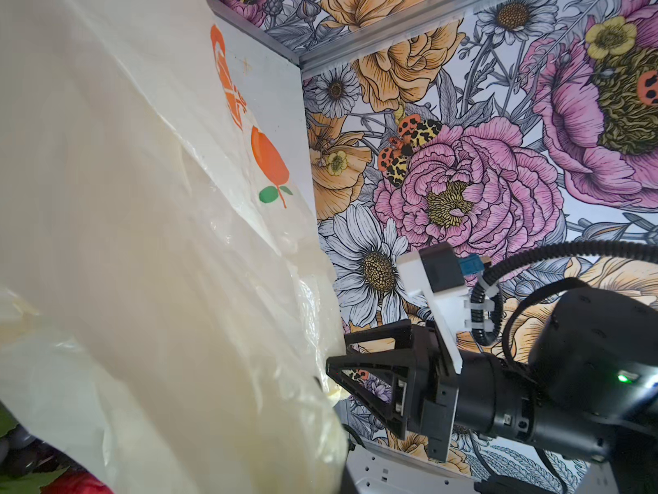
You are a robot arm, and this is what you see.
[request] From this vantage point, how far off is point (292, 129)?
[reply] Depth: 616 mm.
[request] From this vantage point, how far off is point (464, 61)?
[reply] Depth: 586 mm.
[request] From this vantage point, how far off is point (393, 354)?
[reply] Depth: 233 mm.
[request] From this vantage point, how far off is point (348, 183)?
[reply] Depth: 739 mm.
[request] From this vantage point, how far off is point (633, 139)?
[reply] Depth: 516 mm.
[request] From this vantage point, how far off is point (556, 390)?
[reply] Depth: 203 mm.
